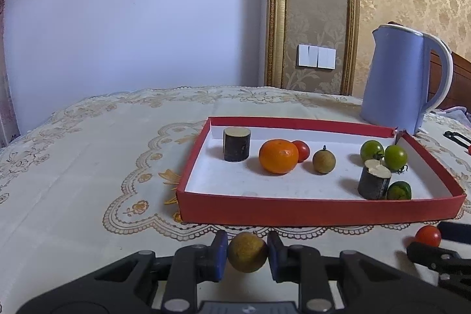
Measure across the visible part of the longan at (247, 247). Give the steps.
Actual size ≈ 2.4 cm
Edge pixels: (247, 231), (247, 273)
Apparent size = 273 - 231 = 42 px
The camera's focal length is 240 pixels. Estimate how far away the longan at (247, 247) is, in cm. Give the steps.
Depth = focal length * actual size / apparent size = 240 * 2.4 / 42 = 13.7 cm
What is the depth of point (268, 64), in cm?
85.5
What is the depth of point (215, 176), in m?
0.27
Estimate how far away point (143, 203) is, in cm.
22.6
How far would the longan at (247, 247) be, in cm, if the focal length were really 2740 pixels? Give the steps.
Depth = focal length * actual size / apparent size = 2740 * 2.4 / 42 = 156.6 cm
